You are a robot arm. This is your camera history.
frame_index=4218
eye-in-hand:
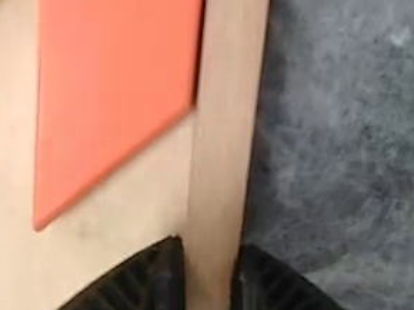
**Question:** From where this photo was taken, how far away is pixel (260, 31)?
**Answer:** Depth: 0.109 meters.

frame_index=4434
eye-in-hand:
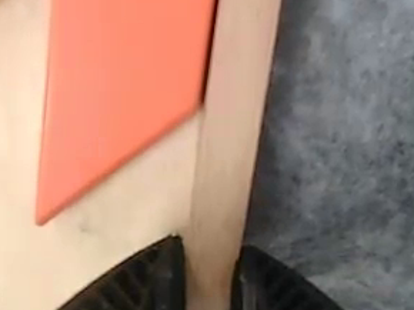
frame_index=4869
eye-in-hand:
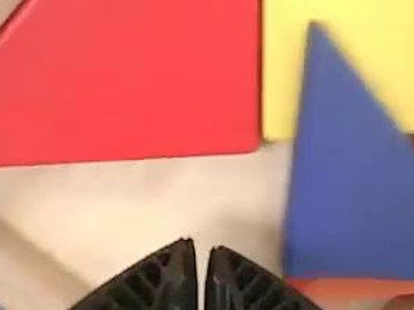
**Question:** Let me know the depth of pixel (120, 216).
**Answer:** Around 0.139 meters.

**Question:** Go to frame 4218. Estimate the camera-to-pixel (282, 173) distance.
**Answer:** Roughly 0.120 meters from the viewpoint.

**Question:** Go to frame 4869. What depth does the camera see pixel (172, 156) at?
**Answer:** Its depth is about 0.127 meters.

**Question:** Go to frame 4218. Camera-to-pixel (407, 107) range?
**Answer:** Approximately 0.117 meters.

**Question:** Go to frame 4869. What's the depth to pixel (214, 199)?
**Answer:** I'd estimate 0.139 meters.

